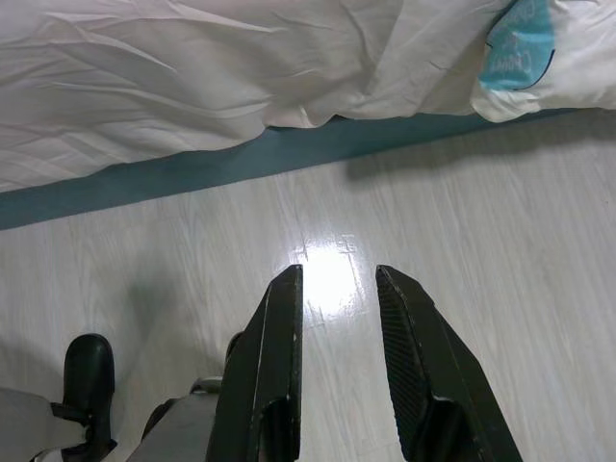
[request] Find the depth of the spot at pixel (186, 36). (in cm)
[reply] 29.6 cm.
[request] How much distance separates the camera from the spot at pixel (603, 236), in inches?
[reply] 29.2 in.
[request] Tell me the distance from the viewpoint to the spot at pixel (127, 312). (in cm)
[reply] 62.0 cm.
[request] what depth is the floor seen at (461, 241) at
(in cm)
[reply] 70.0 cm.
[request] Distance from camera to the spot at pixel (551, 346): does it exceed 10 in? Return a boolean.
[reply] True
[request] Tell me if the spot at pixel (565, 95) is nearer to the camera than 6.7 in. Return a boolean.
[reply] False
